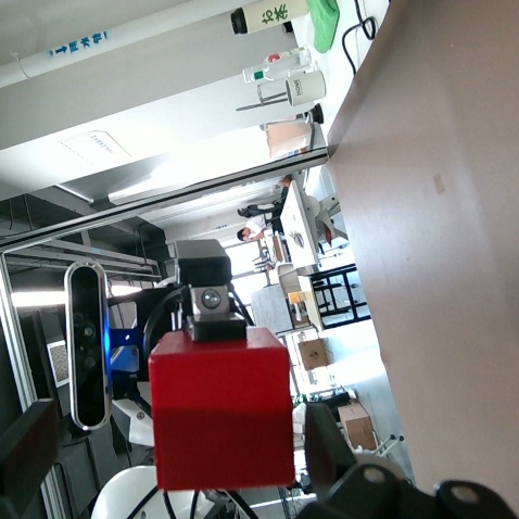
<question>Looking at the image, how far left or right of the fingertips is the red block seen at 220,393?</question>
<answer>13 millimetres right</answer>
